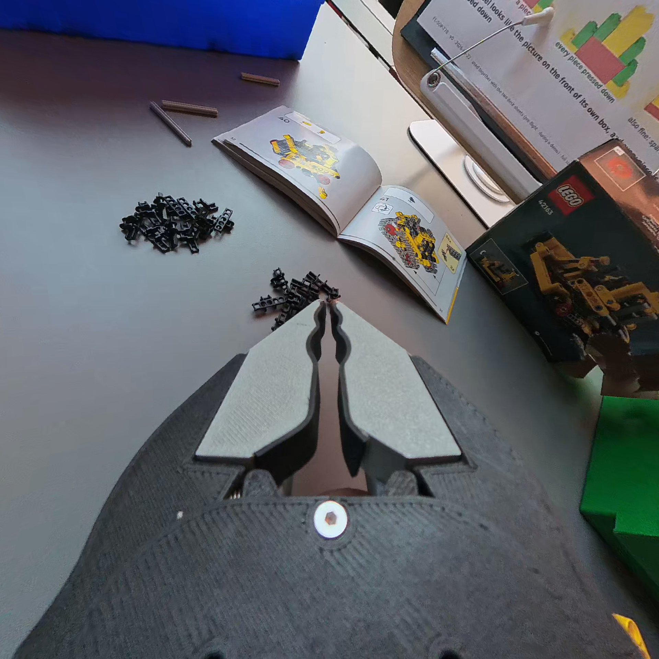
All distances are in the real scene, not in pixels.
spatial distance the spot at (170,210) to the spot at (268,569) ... 191 millimeters
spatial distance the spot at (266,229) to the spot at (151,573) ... 194 millimeters
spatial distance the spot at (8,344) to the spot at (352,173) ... 247 millimeters
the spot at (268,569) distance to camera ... 44 millimeters
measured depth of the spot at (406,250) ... 232 millimeters
